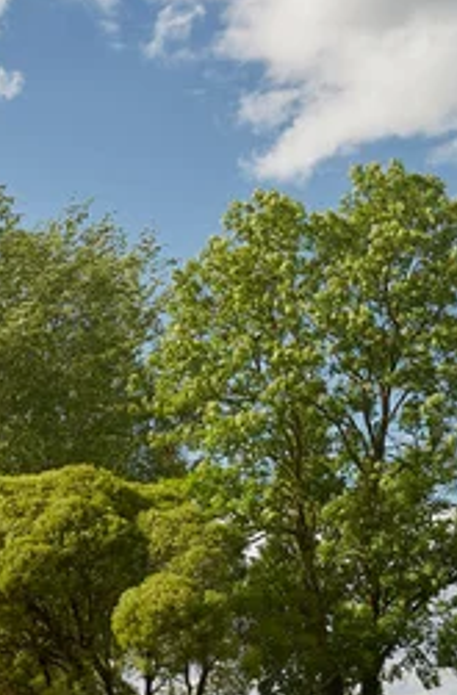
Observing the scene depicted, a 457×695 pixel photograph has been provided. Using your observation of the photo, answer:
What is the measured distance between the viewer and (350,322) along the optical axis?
32.4 metres

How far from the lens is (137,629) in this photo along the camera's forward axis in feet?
91.7

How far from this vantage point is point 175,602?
27.9 m

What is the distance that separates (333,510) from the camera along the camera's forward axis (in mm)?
30776

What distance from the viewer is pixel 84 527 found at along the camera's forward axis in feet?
97.8

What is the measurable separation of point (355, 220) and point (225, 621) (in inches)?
463

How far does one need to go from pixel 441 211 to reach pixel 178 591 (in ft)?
42.0

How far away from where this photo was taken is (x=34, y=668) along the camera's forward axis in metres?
30.2

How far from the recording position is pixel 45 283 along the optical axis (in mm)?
44944

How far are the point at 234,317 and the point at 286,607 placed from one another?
7.77 metres

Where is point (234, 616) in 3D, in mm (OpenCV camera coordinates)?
(126, 6434, 30483)

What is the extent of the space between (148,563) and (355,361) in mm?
7508

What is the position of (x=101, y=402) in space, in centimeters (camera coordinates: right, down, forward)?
(-444, 195, 4520)

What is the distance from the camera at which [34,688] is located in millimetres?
30344

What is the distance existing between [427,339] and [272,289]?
14.1ft

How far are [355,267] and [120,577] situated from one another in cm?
977

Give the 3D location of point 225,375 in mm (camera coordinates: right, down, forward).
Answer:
(-70, 726, 33231)

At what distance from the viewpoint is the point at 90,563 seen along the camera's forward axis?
29926mm

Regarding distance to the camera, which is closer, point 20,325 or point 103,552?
point 103,552

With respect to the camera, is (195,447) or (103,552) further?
(195,447)
